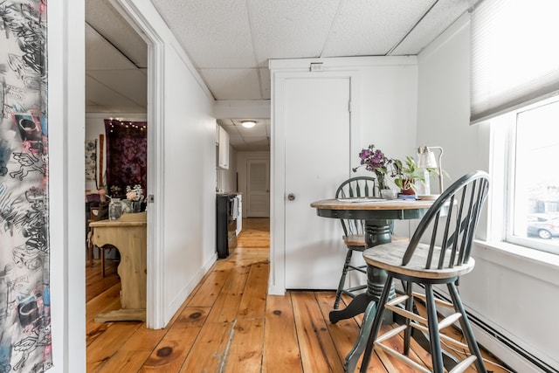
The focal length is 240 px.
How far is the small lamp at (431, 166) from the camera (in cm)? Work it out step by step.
Edge pixels: (428, 146), (428, 194)
Actual span ~ 30.1 cm
Span in pixels = 194 - 146 = 48 px
Depth = focal length * actual span / span in pixels = 240 * 30.1 / 48 = 150.5 cm
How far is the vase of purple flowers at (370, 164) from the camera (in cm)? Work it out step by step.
Edge pixels: (355, 167), (387, 188)
Actual span ~ 25.8 cm
Span in pixels = sqrt((387 - 355)**2 + (188 - 167)**2) = 38 px
Depth = focal length * actual span / span in pixels = 240 * 25.8 / 38 = 162.9 cm
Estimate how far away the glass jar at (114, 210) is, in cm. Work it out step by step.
Edge pixels: (115, 198), (115, 220)
Actual span ~ 17.8 cm
Span in pixels = 220 - 198 = 22 px
Depth = focal length * actual span / span in pixels = 240 * 17.8 / 22 = 194.2 cm
